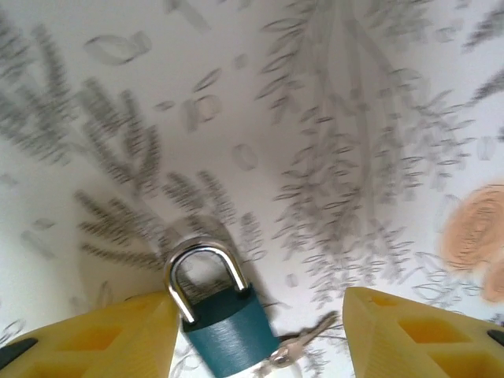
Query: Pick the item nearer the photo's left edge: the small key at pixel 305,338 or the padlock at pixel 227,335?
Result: The padlock
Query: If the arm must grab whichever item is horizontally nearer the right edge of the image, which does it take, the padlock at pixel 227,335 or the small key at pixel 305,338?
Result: The small key
